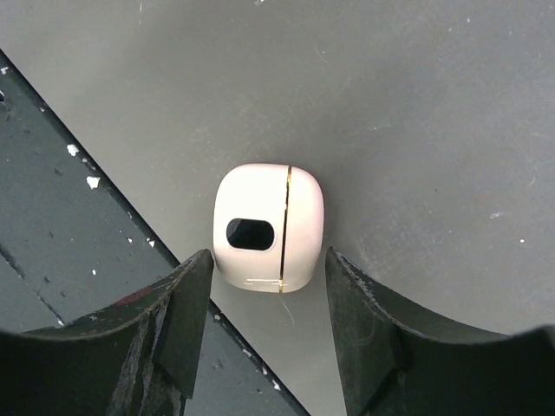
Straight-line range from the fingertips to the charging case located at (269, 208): 3 centimeters.
